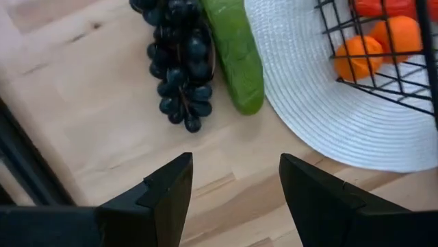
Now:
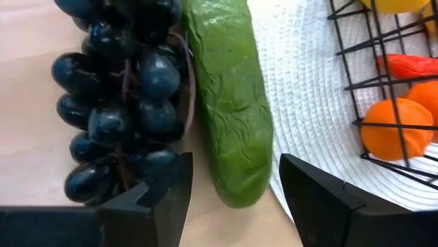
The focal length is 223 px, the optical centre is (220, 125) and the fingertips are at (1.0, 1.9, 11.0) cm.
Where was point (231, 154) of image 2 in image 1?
[238, 84]
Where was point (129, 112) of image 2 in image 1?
[183, 68]
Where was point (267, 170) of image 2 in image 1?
[260, 92]
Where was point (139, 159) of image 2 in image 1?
[192, 91]
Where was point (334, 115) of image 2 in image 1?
[315, 53]
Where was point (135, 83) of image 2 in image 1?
[183, 53]
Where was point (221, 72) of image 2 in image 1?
[227, 39]
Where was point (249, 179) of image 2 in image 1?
[250, 97]
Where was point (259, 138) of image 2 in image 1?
[253, 73]
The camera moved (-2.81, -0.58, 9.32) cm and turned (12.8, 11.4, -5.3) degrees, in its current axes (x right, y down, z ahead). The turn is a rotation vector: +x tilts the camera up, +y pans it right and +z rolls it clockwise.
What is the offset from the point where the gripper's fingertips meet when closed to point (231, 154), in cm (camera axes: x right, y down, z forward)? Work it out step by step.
Match in image 1: (238, 84)
Lens distortion: small
Without the rotation = (238, 84) rotated by (-12.8, -11.4, 5.3) degrees = (195, 134)
Parallax in x = 195 − 231 = -36 px
Pixels from centre = 195 − 220 = -25 px
Depth = (focal length × move right − pixels from centre × move ahead) ÷ parallax = (223 × (-2.81) − (-25) × 9.32) ÷ (-36) = (-626.63 − (-233)) ÷ (-36) = -393.63 ÷ (-36) = 10.9 cm
Right of the camera = (x − centre x) × depth ÷ focal length = (231 − 220) × 10.9 ÷ 223 = 0.5 cm
Down from the camera = (y − centre y) × depth ÷ focal length = (154 − 125) × 10.9 ÷ 223 = 1.4 cm
Offset = (right, down, depth) − fingertips = (0.5, 1.4, 10.9) − (1.0, 1.9, 11.0) = (-0.5, -0.5, -0.1) cm
Between the fingers? yes
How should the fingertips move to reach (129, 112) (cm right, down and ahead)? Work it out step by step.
Match in image 1: (183, 68)
Lens distortion: small
Without the rotation = (183, 68) rotated by (-12.8, -11.4, 5.3) degrees = (141, 112)
Parallax in x = 141 − 129 = 12 px
Pixels from centre = 141 − 220 = -79 px
Depth = (focal length × move right − pixels from centre × move ahead) ÷ parallax = (223 × (-2.81) − (-79) × 9.32) ÷ 12 = (-626.63 − (-736.28)) ÷ 12 = 109.65 ÷ 12 = 9.1 cm
Right of the camera = (x − centre x) × depth ÷ focal length = (129 − 220) × 9.1 ÷ 223 = -3.7 cm
Down from the camera = (y − centre y) × depth ÷ focal length = (112 − 125) × 9.1 ÷ 223 = -0.5 cm
Offset = (right, down, depth) − fingertips = (-3.7, -0.5, 9.1) − (1.0, 1.9, 11.0) = (-4.7, -2.4, -1.9) cm
Between the fingers? no
